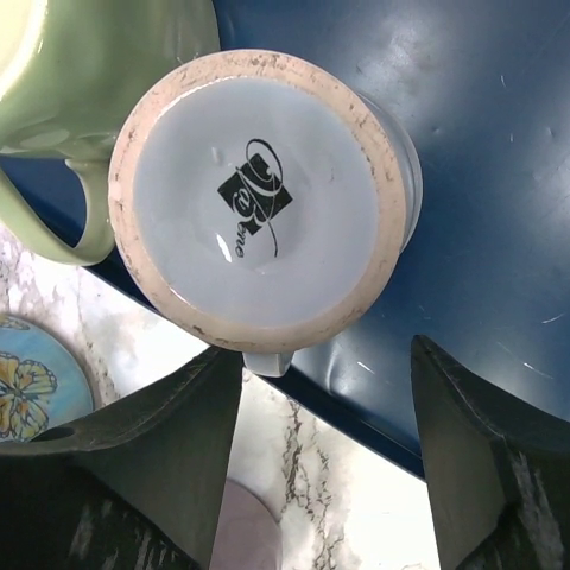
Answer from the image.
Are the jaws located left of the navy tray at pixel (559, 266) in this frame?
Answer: yes
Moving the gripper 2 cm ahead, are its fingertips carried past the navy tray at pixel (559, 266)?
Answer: no
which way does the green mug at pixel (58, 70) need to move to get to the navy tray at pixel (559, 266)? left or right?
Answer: right
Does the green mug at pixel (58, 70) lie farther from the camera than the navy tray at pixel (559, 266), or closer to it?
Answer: closer
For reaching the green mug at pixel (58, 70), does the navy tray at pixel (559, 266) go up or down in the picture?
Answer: up
